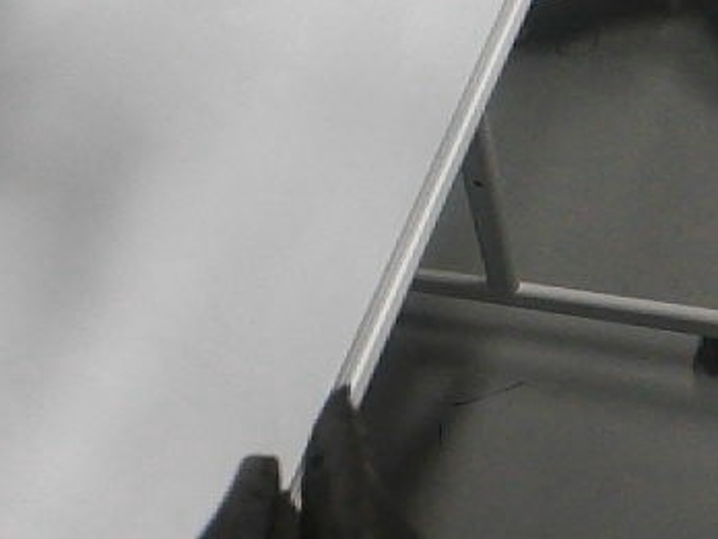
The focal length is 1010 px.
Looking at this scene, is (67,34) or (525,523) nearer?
(67,34)

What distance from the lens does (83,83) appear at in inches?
17.00

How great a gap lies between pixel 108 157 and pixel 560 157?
1.172 metres

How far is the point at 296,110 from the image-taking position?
506 mm

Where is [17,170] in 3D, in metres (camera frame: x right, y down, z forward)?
(-0.138, -0.040, 0.406)

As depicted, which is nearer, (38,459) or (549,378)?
(38,459)

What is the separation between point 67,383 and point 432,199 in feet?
0.791

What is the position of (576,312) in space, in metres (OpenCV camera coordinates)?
(0.270, 0.054, 1.272)

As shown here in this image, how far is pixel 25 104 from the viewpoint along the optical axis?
16.28 inches

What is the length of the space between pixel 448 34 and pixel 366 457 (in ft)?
1.651

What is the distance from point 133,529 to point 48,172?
151 millimetres

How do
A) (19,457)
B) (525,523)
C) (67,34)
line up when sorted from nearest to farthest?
(19,457)
(67,34)
(525,523)

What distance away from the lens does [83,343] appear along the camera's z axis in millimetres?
411

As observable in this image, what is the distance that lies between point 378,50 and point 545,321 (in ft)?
2.811

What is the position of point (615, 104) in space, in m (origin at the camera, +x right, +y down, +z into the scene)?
(0.388, -0.250, 1.568)

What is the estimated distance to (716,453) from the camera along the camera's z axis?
1.181 meters

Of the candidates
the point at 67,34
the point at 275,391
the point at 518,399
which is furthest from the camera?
the point at 518,399

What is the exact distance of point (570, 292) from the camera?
127.3 centimetres

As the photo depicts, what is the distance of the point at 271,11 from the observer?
1.659 feet

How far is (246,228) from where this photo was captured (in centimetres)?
47.4

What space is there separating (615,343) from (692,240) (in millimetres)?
190

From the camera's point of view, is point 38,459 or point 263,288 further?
point 263,288

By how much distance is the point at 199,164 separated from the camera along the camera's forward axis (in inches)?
18.21
